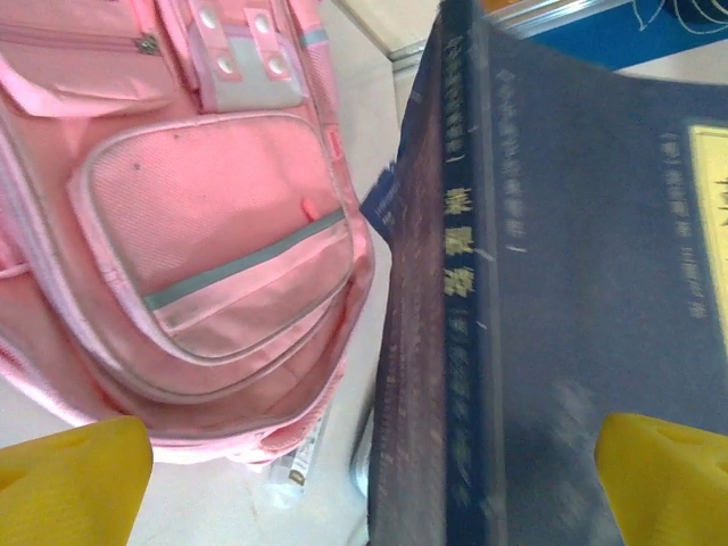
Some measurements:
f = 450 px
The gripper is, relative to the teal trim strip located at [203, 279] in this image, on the right.
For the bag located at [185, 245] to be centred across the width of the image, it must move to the right.
